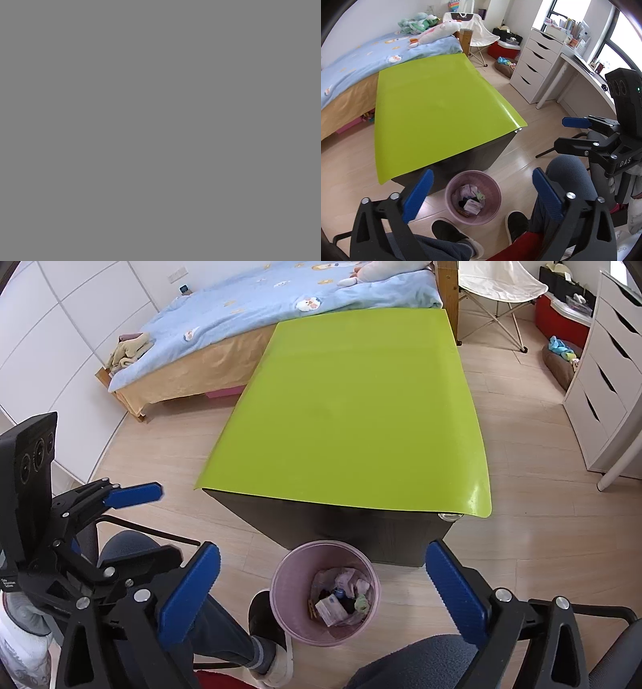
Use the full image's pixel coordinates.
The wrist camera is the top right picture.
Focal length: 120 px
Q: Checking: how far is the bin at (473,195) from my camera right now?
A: 21.9 in
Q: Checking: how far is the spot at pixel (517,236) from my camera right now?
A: 15.6 in
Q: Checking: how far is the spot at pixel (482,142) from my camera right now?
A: 12.5 in
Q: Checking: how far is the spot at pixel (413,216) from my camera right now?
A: 2.4 in
